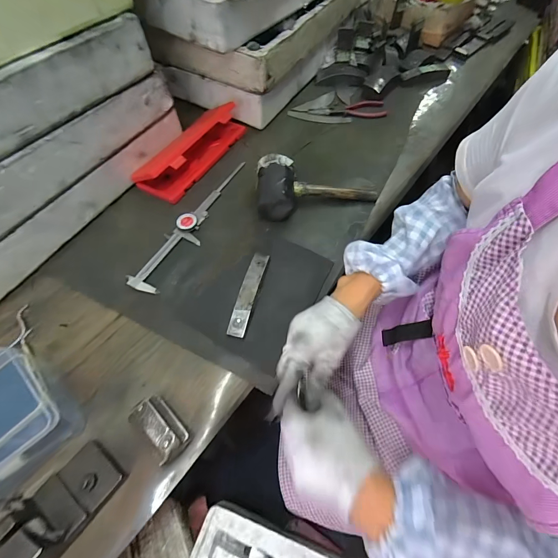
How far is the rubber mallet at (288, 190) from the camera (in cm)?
62.2
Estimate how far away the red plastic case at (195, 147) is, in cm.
64.9
